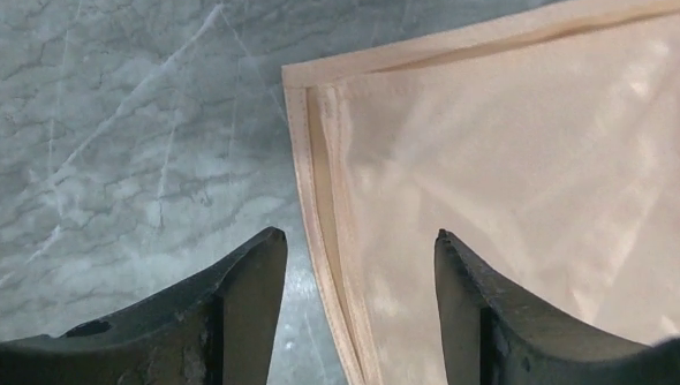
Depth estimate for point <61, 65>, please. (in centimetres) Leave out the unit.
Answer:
18
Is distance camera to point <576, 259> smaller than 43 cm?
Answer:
yes
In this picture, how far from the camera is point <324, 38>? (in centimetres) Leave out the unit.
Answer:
18
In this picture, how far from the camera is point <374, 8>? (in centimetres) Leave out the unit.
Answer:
18
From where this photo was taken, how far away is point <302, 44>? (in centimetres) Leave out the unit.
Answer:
18
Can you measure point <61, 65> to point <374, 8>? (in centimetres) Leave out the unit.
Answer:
11
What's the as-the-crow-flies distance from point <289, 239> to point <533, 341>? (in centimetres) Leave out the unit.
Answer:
15
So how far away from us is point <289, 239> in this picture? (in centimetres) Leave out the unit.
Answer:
21
